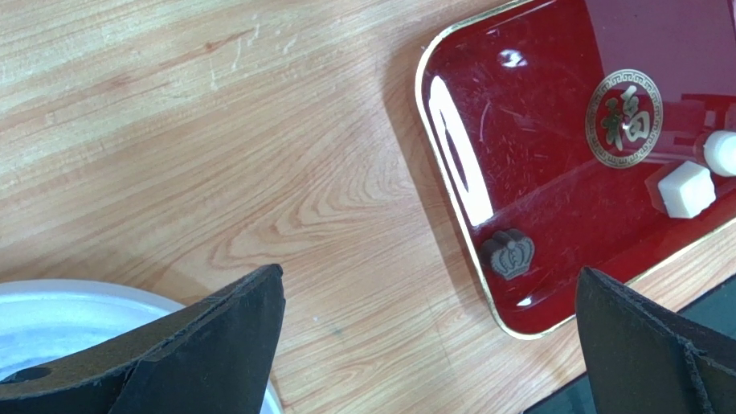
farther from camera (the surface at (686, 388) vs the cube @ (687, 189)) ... The cube @ (687, 189)
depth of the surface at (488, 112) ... 0.258 metres
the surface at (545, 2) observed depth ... 0.253 metres
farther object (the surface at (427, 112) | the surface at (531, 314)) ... The surface at (531, 314)
